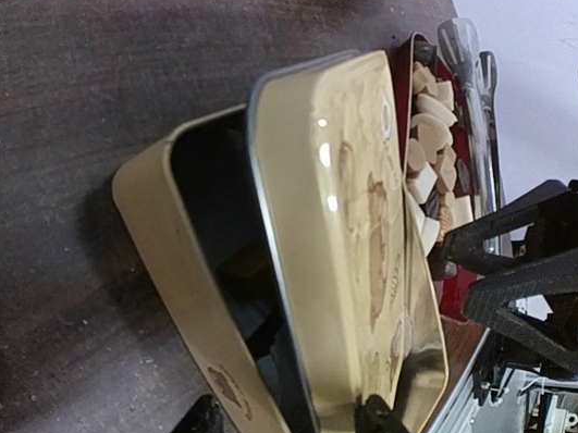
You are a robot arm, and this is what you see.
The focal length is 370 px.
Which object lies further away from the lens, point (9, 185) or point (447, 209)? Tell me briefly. Point (447, 209), I'd say.
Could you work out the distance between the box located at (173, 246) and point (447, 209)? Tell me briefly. Looks like 9.8 inches.
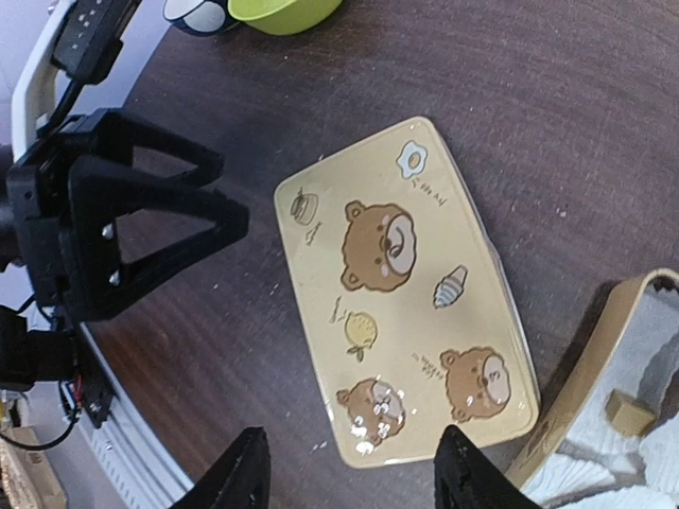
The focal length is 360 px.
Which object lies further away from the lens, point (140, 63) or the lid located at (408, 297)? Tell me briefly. Point (140, 63), I'd say.
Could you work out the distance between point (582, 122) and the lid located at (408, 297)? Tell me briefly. Looks like 5.9 inches.
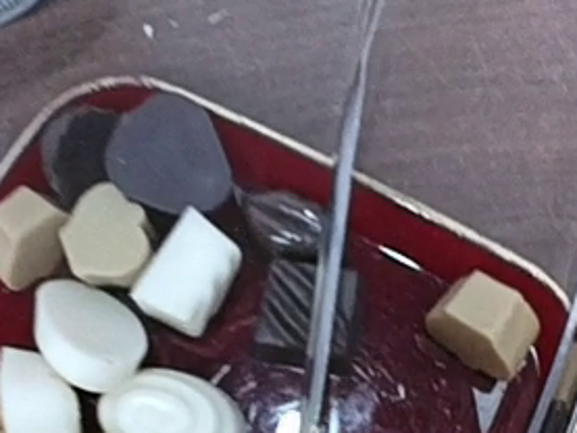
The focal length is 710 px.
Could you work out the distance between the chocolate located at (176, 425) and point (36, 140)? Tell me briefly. Looks like 3.6 inches.
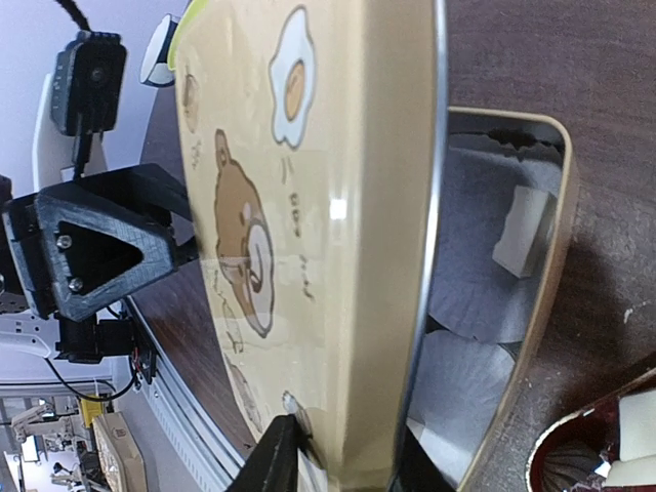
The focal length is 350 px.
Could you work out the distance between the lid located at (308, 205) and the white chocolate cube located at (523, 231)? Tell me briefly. Looks like 4.0 inches.
